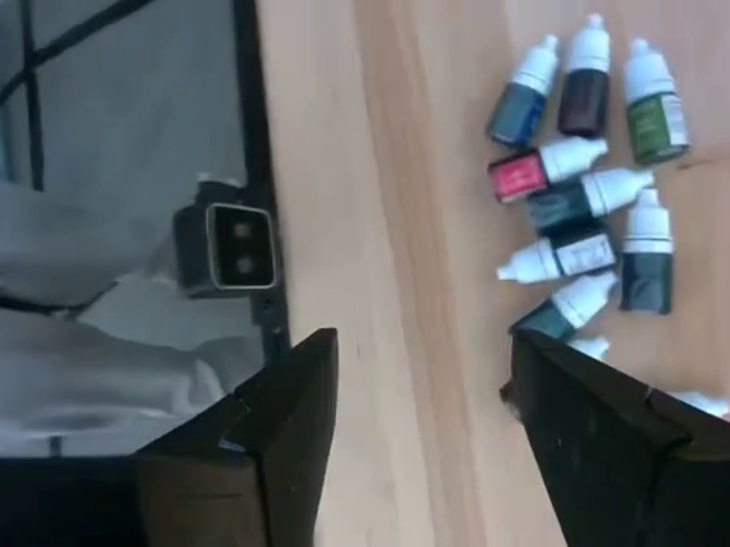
pixel (131, 166) vs the crowded vials at pixel (589, 183) closest:
The crowded vials at pixel (589, 183).
measured distance the crowded vials at pixel (589, 183) to pixel (131, 166):
1682 mm.
pixel (171, 169) range from camera:
1526 mm.
sensor-to-pixel (511, 488) distance:
218 mm.
pixel (669, 464) z-depth:
59 mm.
estimated 3D distance, pixel (593, 178) to pixel (171, 169):
1524 mm.
